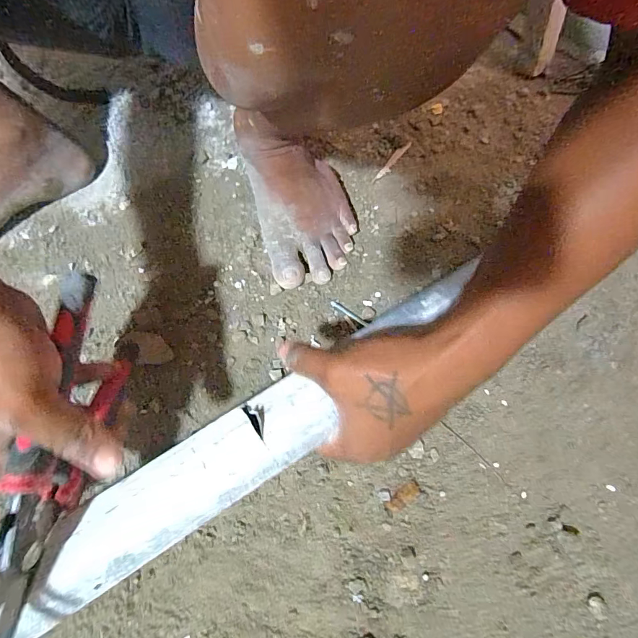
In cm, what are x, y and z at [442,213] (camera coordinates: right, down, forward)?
(13.7, -11.7, 44.5)

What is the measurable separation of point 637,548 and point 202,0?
1.379 ft

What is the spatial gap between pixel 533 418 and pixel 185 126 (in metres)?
0.520

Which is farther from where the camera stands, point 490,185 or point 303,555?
point 490,185

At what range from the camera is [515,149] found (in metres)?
0.502

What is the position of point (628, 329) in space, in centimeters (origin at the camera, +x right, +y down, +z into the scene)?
(28.6, 1.0, 37.1)

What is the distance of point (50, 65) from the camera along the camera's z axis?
575 mm

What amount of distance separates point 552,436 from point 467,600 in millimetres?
140

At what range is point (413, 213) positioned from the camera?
444mm

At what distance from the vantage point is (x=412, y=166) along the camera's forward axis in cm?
48.3

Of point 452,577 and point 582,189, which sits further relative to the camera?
point 452,577

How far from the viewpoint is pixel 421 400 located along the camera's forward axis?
0.729ft

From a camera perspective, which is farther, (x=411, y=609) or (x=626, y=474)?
(x=626, y=474)

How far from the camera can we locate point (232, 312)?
381 millimetres

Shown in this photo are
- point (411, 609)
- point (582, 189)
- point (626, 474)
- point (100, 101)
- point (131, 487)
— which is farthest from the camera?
point (100, 101)

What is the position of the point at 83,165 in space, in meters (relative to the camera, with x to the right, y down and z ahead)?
(-0.262, -0.170, 0.447)

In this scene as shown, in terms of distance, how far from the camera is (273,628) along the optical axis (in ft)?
0.854

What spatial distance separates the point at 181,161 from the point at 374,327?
35.2cm

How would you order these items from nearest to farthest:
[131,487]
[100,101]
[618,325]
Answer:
[131,487] → [618,325] → [100,101]

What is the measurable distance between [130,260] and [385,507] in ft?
1.092

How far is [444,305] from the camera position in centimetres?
27.7

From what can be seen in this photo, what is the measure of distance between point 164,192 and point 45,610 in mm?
391

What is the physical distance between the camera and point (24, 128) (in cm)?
39.3
